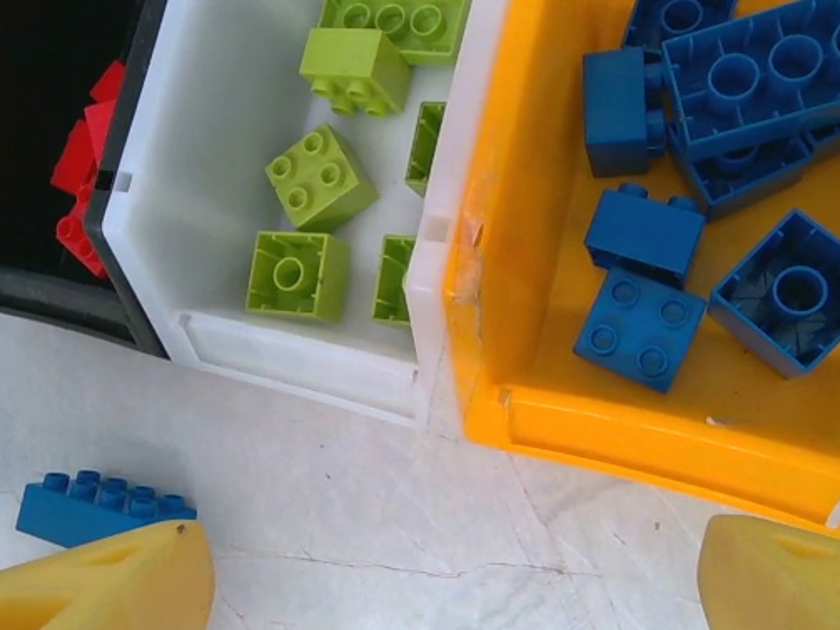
Query: If a push sent the blue brick at [642, 325] sliding away from the blue lego at [802, 291], which direction would it head from the camera's viewpoint, right or left?
Result: left
Query: If the robot grabbed at the view's centre and missed the blue lego at [802, 291], which way should the next attempt move, right or left?
Result: right
Query: Would the horizontal pixel coordinate of the centre be smaller than that of the white container at [226, 102]?
Result: no
